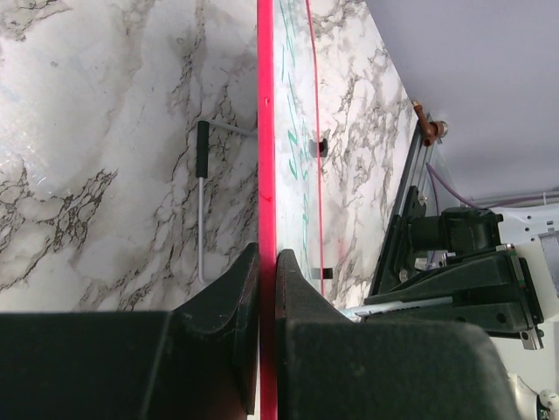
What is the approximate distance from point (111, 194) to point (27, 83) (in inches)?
3.42

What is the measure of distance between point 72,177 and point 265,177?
174 mm

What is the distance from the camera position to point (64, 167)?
231 mm

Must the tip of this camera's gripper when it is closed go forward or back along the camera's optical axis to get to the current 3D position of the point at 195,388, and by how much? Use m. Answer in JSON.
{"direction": "back", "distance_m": 0.106}

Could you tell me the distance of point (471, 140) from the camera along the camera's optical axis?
2.599ft

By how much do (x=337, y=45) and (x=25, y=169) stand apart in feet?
1.494

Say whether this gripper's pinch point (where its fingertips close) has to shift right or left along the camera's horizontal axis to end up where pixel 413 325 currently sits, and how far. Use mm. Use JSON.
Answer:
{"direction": "right", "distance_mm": 20}

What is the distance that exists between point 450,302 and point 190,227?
23.4 centimetres

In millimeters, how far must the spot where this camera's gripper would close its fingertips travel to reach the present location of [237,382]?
91

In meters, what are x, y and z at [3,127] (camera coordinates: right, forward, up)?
(-0.172, 0.209, 0.053)

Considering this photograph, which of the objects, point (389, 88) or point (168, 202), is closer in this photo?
point (168, 202)

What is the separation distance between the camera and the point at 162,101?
0.291m

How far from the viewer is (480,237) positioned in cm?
51.0

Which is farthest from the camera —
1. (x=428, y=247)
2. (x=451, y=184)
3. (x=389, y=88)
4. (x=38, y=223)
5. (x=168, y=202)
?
(x=451, y=184)

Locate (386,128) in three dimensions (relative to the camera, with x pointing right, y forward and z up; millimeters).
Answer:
(191, 622, 156)

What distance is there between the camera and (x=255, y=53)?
1.254 ft

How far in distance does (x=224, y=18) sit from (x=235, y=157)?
14.6 centimetres

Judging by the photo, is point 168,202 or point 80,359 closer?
point 80,359

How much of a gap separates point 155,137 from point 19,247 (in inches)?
4.93

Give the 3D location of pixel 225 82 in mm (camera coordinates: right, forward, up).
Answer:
(-57, 346, 133)

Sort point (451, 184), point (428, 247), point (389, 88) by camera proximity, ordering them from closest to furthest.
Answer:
point (428, 247) < point (389, 88) < point (451, 184)

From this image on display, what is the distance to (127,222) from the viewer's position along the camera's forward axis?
10.25 inches

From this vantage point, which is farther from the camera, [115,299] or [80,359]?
[115,299]

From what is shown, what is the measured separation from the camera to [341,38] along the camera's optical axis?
0.532m

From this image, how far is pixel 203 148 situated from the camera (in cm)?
31.6

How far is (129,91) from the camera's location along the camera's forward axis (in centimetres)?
27.1

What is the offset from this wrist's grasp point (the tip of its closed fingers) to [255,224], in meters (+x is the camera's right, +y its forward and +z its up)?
(-0.021, 0.209, 0.008)
